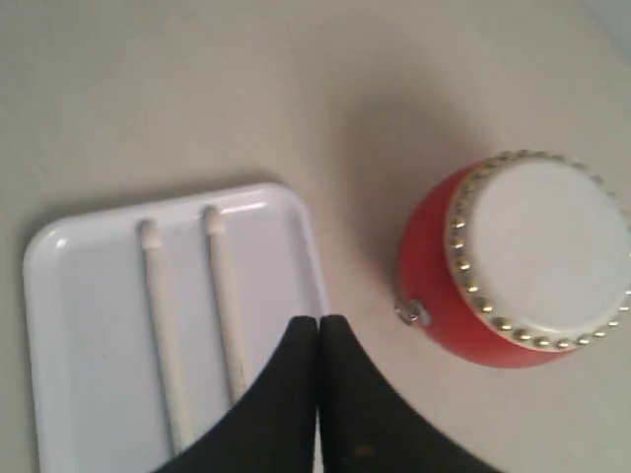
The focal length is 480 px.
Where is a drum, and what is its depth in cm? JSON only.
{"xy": [434, 277], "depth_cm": 29.3}
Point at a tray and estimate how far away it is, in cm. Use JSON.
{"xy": [69, 374], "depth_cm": 31.5}
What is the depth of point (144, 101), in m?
0.38
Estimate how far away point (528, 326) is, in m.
0.27
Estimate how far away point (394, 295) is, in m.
0.37
